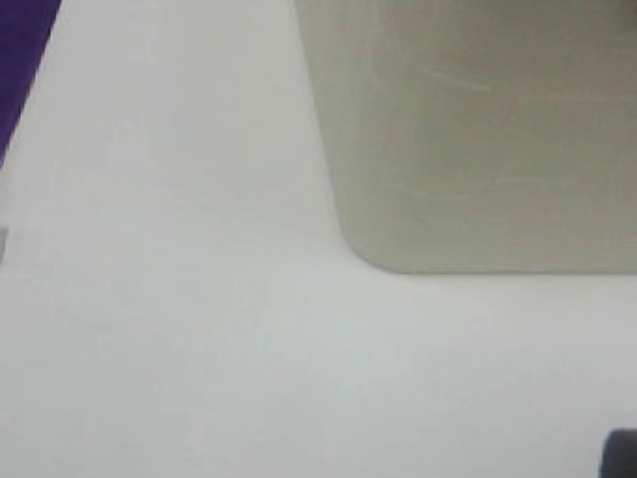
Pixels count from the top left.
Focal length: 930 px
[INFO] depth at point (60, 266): 42.5 cm.
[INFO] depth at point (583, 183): 39.7 cm.
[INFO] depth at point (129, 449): 37.4 cm.
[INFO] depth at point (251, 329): 41.7 cm.
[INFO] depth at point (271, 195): 46.7 cm.
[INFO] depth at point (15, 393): 38.4 cm.
